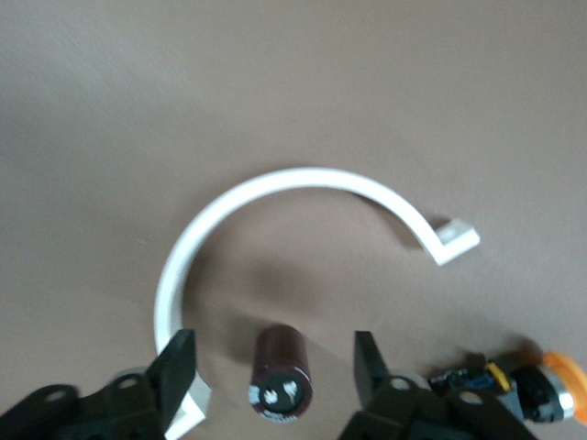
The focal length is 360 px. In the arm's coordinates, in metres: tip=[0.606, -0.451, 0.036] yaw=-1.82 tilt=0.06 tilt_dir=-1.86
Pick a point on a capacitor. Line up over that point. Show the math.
Capacitor: at (280, 389)
Spot straight below the gripper: (274, 349)
Offset right in the image ~ 0.002 m
Offset up in the image ~ -0.013 m
Image right, in the arm's axes = (cos(yaw), sin(yaw)) = (cos(-1.82), sin(-1.82)) = (-0.247, -0.969)
Image up, in the arm's axes = (-sin(yaw), cos(yaw)) = (0.969, -0.247)
Move = offset right * image right + offset up * image up = 0.002 * (-0.247, -0.969) + (-0.013) * (0.969, -0.247) = (-0.013, 0.001) m
Goal = tip + move = (0.606, -0.451) + (-0.013, 0.001) = (0.593, -0.450) m
Length of the move = sqrt((-0.013)**2 + 0.001**2) = 0.013 m
Lined up already (within 0.02 m)? 0.013 < 0.02, so yes
